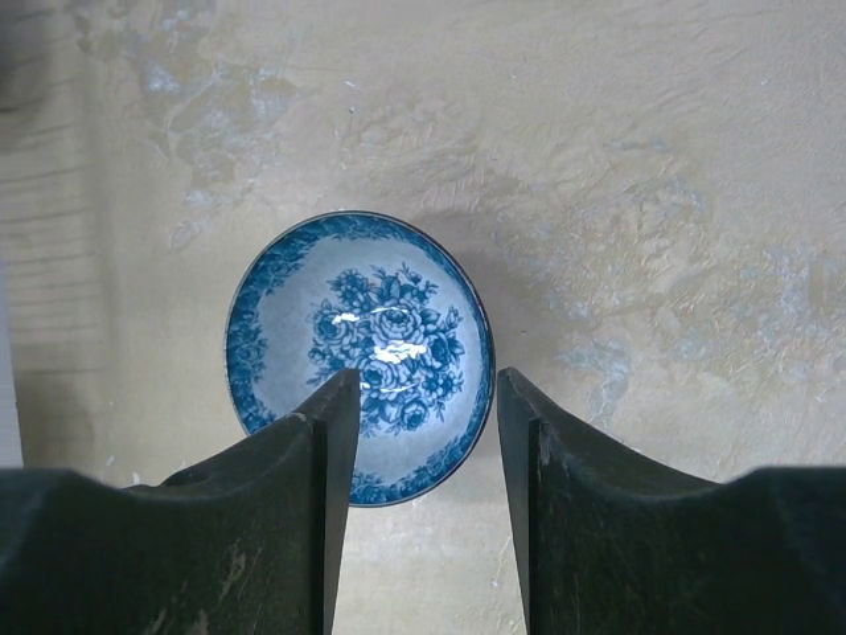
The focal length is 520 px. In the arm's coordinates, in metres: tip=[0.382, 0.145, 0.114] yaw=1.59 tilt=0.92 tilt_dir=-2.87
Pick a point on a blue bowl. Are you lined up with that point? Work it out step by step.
Blue bowl: at (357, 331)
Where the gripper would land if it went straight down: (481, 361)
Gap right in the image ≈ -0.066 m
Gap up in the image ≈ 0.011 m
Image right, in the arm's axes = (cos(yaw), sin(yaw)) = (cos(1.59), sin(1.59)) = (-0.019, 1.000)
Image up, in the arm's axes = (-sin(yaw), cos(yaw)) = (-1.000, -0.019)
Move = gap right * image right + gap up * image up = -0.066 * (-0.019, 1.000) + 0.011 * (-1.000, -0.019) = (-0.010, -0.066) m
New position = tip + move = (0.382, 0.145) + (-0.010, -0.066) = (0.372, 0.079) m
Distance to move = sqrt((-0.010)^2 + (-0.066)^2) = 0.067 m
Lined up (within 0.02 m)? 0.067 >= 0.02, so no
